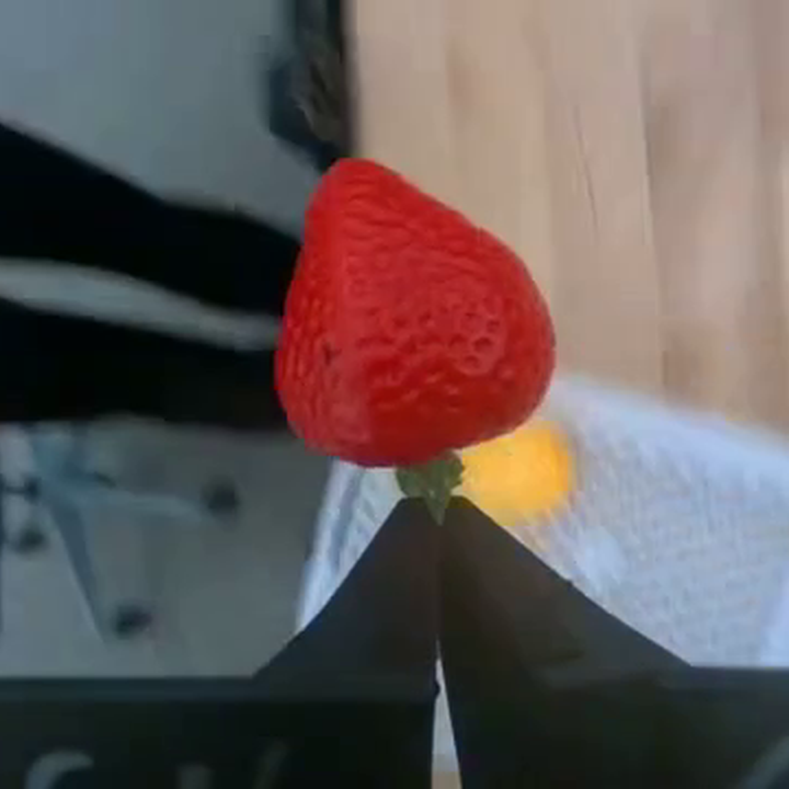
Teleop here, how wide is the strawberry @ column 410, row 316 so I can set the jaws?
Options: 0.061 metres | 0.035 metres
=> 0.035 metres
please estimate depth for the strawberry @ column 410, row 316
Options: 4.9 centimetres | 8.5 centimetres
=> 8.5 centimetres
